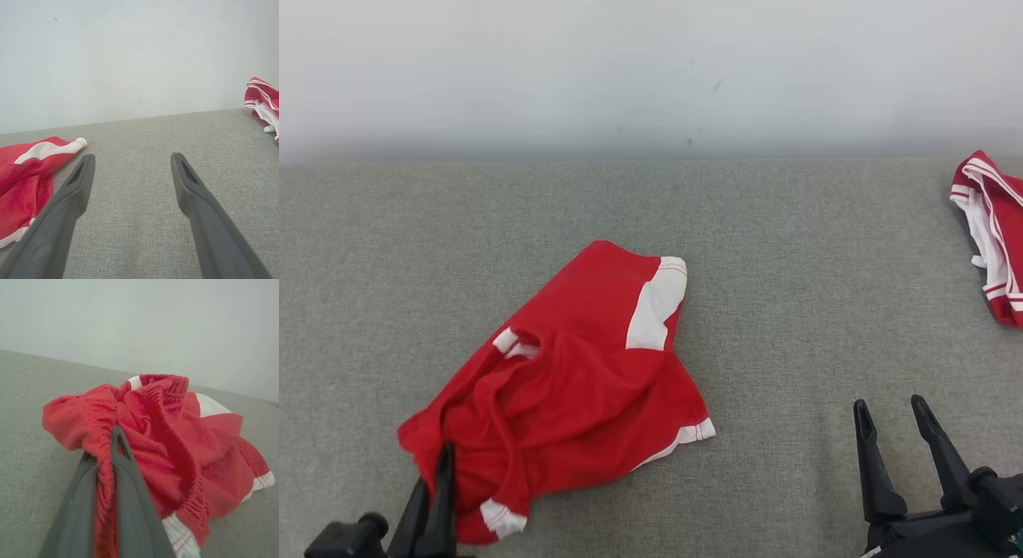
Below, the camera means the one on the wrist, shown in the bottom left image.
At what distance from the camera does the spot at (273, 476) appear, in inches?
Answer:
roughly 10.4 in
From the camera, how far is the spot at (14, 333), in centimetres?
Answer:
roughly 47.3 cm
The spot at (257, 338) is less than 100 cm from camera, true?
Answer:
yep
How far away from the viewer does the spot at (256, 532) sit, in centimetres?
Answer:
roughly 19.2 cm
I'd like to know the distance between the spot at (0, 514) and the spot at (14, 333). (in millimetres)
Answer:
roughly 534 mm
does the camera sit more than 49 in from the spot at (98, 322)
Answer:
nope
